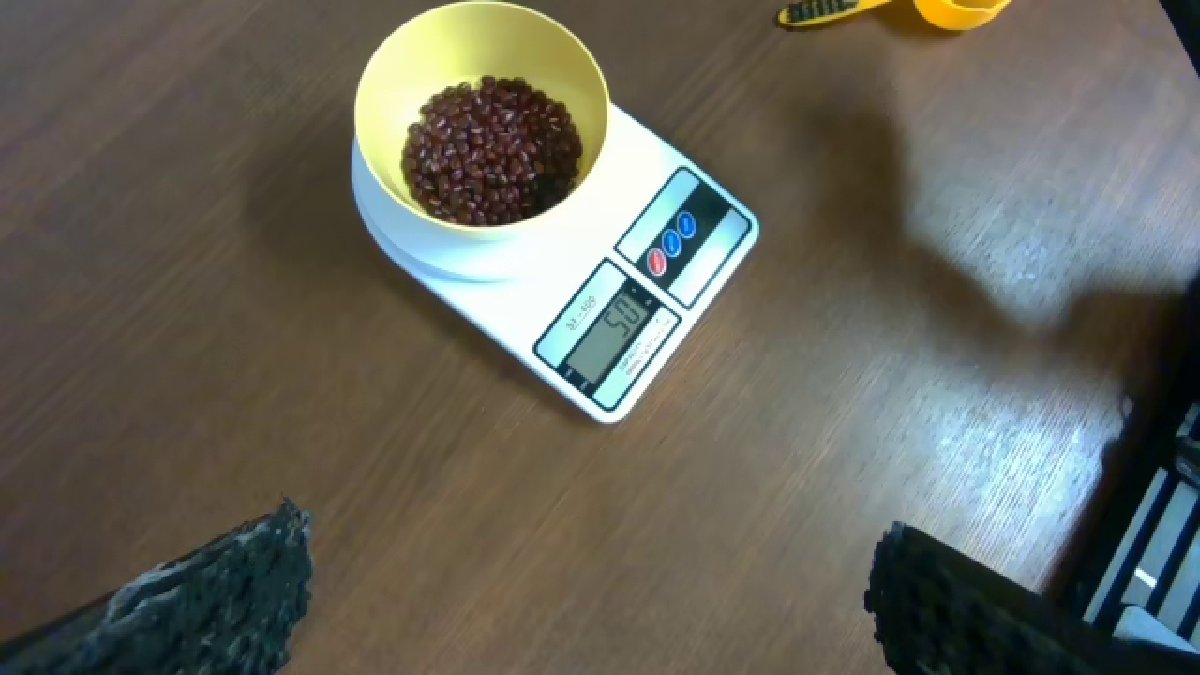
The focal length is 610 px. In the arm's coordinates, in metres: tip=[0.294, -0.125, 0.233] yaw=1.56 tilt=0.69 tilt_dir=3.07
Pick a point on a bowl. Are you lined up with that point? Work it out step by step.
Bowl: at (563, 68)
Where the gripper would land if lowered straight down: (578, 503)
Offset right in the picture ~ -0.011 m
Offset up in the picture ~ 0.220 m
Picture right, in the arm's axes = (cos(yaw), sin(yaw)) = (cos(1.56), sin(1.56)) = (0.011, 1.000)
Picture up, in the arm's axes = (-sin(yaw), cos(yaw)) = (-1.000, 0.011)
Move = offset right * picture right + offset up * picture up = -0.011 * (0.011, 1.000) + 0.220 * (-1.000, 0.011) = (-0.220, -0.009) m
Goal = tip + move = (0.294, -0.125) + (-0.220, -0.009) = (0.074, -0.134) m
Distance to move = sqrt((-0.220)**2 + (-0.009)**2) = 0.220 m
Lined up (within 0.02 m)? 0.220 >= 0.02, so no
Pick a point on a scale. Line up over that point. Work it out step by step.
Scale: at (638, 282)
Where the gripper would land if lowered straight down: (578, 503)
Offset right in the picture ~ 0.032 m
Offset up in the picture ~ 0.120 m
Picture right, in the arm's axes = (cos(yaw), sin(yaw)) = (cos(1.56), sin(1.56)) = (0.011, 1.000)
Picture up, in the arm's axes = (-sin(yaw), cos(yaw)) = (-1.000, 0.011)
Move = offset right * picture right + offset up * picture up = 0.032 * (0.011, 1.000) + 0.120 * (-1.000, 0.011) = (-0.120, 0.033) m
Goal = tip + move = (0.294, -0.125) + (-0.120, 0.033) = (0.174, -0.092) m
Distance to move = sqrt((-0.120)**2 + 0.033**2) = 0.124 m
Lined up before moving (within 0.02 m)? 0.124 >= 0.02, so no
